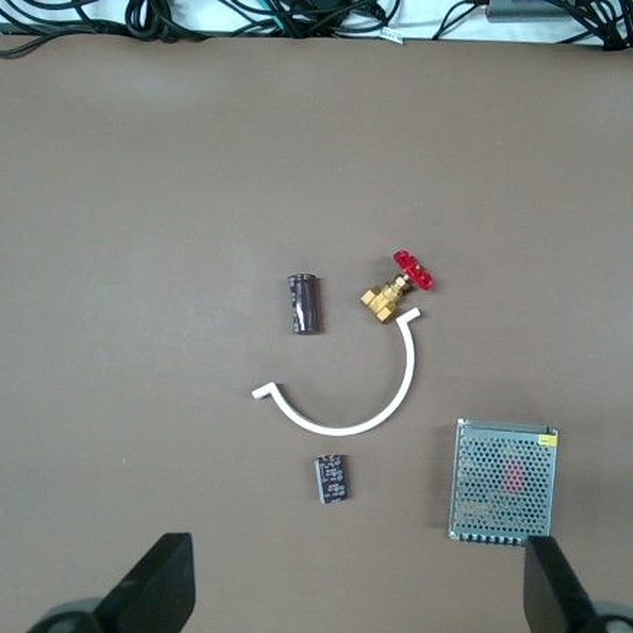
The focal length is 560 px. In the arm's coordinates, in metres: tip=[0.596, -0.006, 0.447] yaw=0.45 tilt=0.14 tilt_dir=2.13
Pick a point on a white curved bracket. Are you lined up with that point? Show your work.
White curved bracket: at (268, 390)
Going straight down, the gripper lands at: (393, 430)
Offset right in the picture ~ -0.131 m
Offset up in the picture ~ 0.047 m
Picture right, in the arm's axes = (cos(yaw), sin(yaw)) = (cos(0.45), sin(0.45)) = (0.900, 0.435)
Picture up, in the arm's axes = (-sin(yaw), cos(yaw)) = (-0.435, 0.900)
Move = offset right * picture right + offset up * picture up = -0.131 * (0.900, 0.435) + 0.047 * (-0.435, 0.900) = (-0.138, -0.015) m
Goal = tip + move = (0.596, -0.006) + (-0.138, -0.015) = (0.458, -0.021) m
Distance to move = sqrt((-0.138)**2 + (-0.015)**2) = 0.139 m
Lined up (within 0.02 m)? 0.139 >= 0.02, so no
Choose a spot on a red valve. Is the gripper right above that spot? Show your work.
Red valve: at (416, 274)
Going straight down, the gripper lands at: (393, 430)
Offset right in the picture ~ 0.029 m
Offset up in the picture ~ 0.163 m
Picture right, in the arm's axes = (cos(yaw), sin(yaw)) = (cos(0.45), sin(0.45)) = (0.900, 0.435)
Picture up, in the arm's axes = (-sin(yaw), cos(yaw)) = (-0.435, 0.900)
Move = offset right * picture right + offset up * picture up = 0.029 * (0.900, 0.435) + 0.163 * (-0.435, 0.900) = (-0.045, 0.159) m
Goal = tip + move = (0.596, -0.006) + (-0.045, 0.159) = (0.551, 0.153) m
Distance to move = sqrt((-0.045)**2 + 0.159**2) = 0.165 m
Lined up (within 0.02 m)? 0.165 >= 0.02, so no
